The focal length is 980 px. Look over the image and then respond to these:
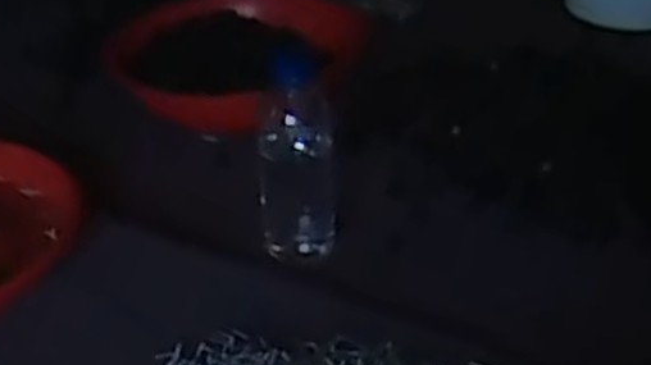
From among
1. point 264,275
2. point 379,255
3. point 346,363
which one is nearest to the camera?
point 346,363

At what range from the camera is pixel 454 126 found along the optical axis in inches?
36.24

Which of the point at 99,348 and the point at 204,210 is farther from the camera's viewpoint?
the point at 204,210

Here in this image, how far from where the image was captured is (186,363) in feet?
2.175

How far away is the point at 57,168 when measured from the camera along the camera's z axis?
33.25 inches

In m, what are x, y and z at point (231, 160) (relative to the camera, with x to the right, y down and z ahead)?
(-0.084, -0.019, 0.878)

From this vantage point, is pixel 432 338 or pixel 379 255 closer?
pixel 432 338

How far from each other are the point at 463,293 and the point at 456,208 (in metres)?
0.098

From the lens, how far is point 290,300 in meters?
0.709

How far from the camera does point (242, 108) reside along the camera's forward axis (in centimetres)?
87.5

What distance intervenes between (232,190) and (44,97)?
371 mm

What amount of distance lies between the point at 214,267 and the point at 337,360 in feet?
0.479

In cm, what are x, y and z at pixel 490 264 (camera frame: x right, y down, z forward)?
(13.7, 6.8, 80.8)

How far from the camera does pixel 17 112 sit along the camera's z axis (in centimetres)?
112.7

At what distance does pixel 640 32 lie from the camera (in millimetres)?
1143

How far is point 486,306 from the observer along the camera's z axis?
78.5 centimetres

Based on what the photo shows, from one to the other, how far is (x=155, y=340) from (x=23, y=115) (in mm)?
520

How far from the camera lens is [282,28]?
1.052 metres

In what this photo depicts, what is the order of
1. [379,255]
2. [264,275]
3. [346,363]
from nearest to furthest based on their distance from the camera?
[346,363] → [264,275] → [379,255]

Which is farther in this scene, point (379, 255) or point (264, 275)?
point (379, 255)

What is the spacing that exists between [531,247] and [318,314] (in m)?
0.221

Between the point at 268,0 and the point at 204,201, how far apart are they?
0.940 ft

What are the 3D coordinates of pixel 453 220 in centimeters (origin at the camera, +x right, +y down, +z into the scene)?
(11.1, 3.4, 85.0)
